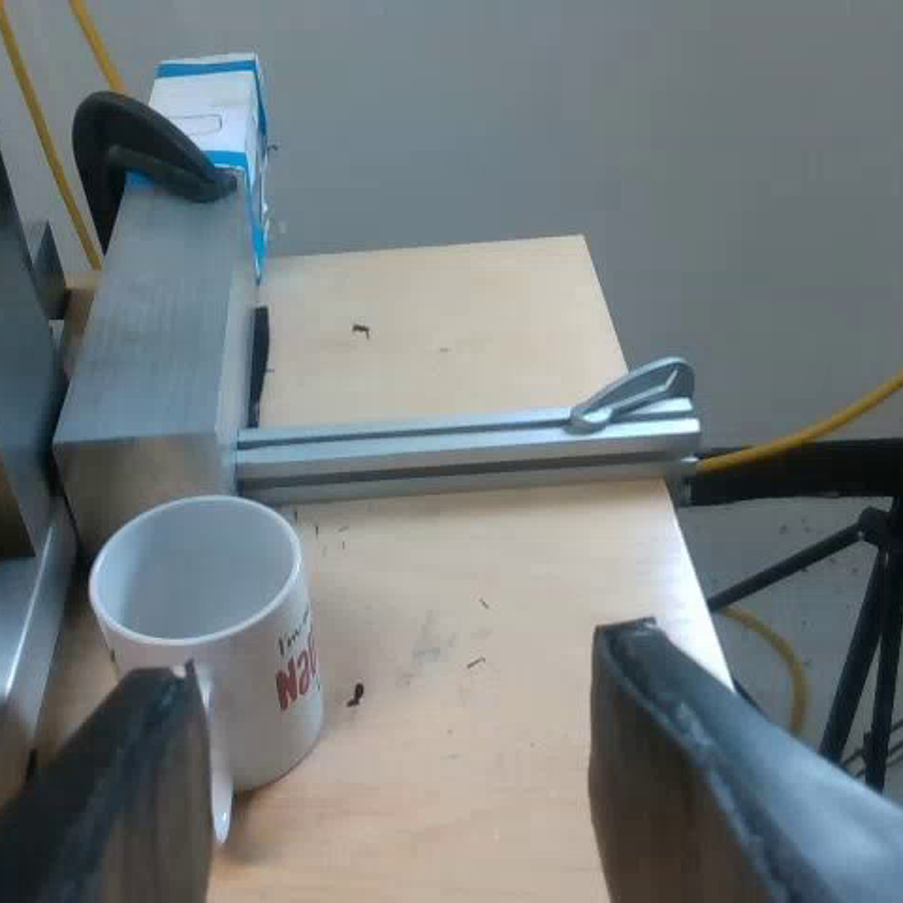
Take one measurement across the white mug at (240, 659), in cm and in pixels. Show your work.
True span: about 12.1 cm
Endpoints: (152, 509), (300, 760)
Apparent span = sqrt((300 - 152)^2 + (760 - 509)^2) = 291 px
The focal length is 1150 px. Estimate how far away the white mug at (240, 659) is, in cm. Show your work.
Distance from the camera = focal length * true span / apparent span = 1150 * 12.1 / 291 = 47.8 cm
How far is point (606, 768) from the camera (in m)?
0.116
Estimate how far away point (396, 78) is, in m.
1.289
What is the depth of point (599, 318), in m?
0.730
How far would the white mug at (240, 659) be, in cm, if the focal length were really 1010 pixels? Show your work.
Distance from the camera = focal length * true span / apparent span = 1010 * 12.1 / 291 = 42.0 cm
